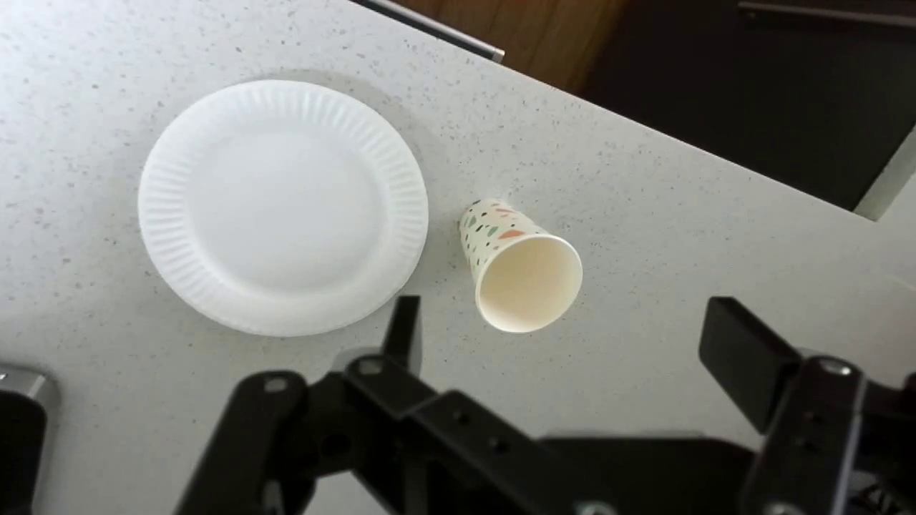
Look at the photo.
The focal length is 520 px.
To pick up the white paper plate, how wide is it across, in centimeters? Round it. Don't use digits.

twenty-two centimetres

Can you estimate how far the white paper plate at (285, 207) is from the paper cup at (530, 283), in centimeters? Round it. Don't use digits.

twenty-one centimetres

